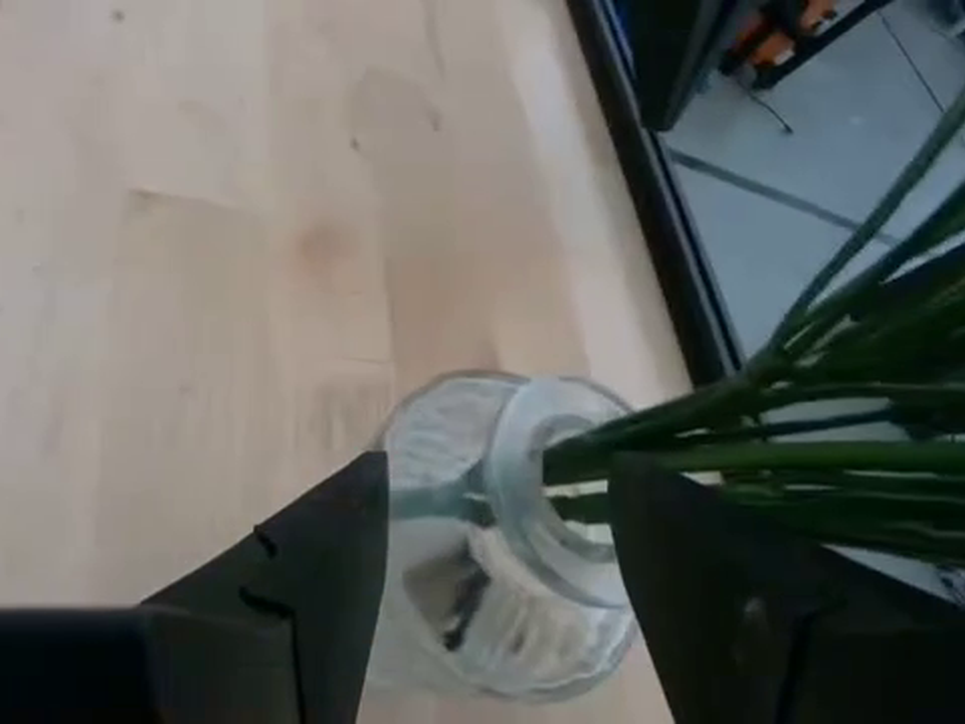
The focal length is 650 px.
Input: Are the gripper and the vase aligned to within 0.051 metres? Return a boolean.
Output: true
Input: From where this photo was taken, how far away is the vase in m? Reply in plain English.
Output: Roughly 0.123 metres from the viewpoint.
